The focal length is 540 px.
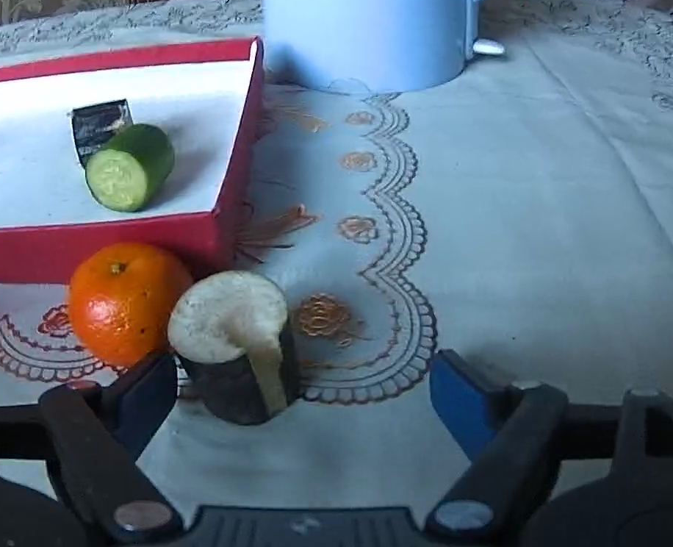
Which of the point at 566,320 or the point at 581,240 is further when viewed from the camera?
the point at 581,240

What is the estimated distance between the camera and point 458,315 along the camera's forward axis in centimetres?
19.2

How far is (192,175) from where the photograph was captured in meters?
0.261

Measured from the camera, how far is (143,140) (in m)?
0.231

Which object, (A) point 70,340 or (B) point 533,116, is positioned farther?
(B) point 533,116

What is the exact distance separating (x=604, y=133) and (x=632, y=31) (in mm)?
300

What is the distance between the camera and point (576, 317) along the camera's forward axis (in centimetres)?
18.9

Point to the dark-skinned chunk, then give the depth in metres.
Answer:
[238,348], 0.139 metres

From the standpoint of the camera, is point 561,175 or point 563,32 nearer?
point 561,175

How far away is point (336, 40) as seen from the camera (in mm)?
328

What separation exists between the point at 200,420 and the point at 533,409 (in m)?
0.107

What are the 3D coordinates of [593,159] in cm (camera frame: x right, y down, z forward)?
(14.2, -6.0, 27.3)

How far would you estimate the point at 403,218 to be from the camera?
0.772 ft

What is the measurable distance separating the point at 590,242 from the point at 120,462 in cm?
21.0

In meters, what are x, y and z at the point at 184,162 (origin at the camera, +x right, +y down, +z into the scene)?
(-0.078, -0.057, 0.270)

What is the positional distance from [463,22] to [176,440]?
0.321 m

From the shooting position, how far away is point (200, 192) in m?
0.249

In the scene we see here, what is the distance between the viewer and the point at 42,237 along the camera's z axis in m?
0.184
